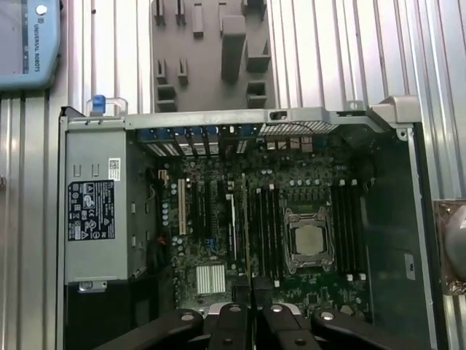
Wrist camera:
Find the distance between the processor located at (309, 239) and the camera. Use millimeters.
I'd estimate 455 mm.

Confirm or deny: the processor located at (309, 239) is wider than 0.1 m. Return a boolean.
false

